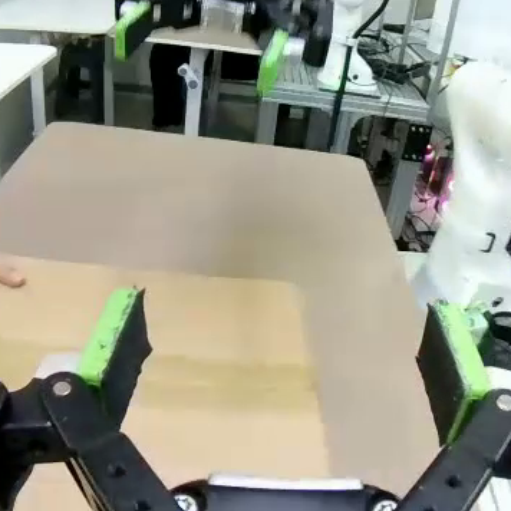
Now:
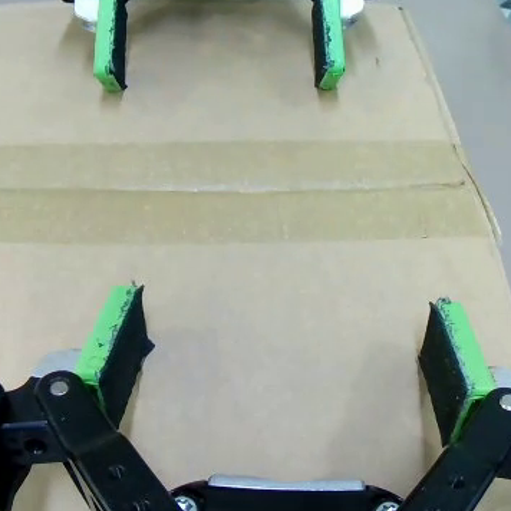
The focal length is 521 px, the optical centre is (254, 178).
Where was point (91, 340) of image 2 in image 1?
on the gripper
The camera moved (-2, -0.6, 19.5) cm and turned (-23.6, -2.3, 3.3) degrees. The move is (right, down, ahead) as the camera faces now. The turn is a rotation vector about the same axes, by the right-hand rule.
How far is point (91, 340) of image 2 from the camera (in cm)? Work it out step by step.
Same point in image 1: it moves with the camera, so can't triangulate
Depth ~ 11.4 cm
